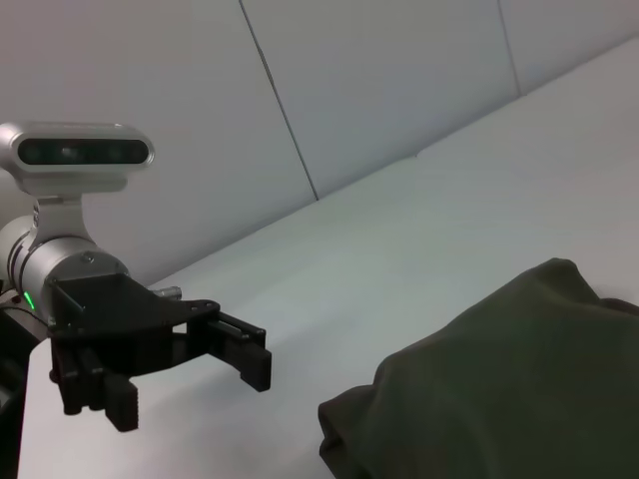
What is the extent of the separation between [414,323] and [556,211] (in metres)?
0.198

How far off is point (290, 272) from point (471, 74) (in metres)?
0.506

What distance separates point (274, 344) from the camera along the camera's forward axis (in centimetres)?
54.8

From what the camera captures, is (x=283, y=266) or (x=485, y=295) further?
(x=283, y=266)

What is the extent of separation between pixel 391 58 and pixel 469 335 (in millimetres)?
589

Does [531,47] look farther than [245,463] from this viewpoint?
Yes

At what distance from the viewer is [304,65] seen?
86.4cm

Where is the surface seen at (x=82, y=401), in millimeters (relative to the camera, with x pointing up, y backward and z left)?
(-75, -289, 115)

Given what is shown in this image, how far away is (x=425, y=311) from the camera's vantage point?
505 millimetres

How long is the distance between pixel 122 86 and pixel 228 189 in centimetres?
19.2

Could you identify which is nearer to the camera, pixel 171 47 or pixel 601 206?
pixel 601 206

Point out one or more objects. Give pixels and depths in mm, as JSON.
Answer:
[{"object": "shirt", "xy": [499, 389], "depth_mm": 381}]

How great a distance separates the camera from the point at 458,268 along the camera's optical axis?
55.1 cm

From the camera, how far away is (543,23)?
1.004 metres

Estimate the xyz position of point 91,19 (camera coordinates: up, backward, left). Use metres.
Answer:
(0.270, -0.740, 0.283)

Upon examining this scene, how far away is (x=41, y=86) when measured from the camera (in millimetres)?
739

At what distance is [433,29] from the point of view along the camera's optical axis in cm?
93.2

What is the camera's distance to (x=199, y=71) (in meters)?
0.808
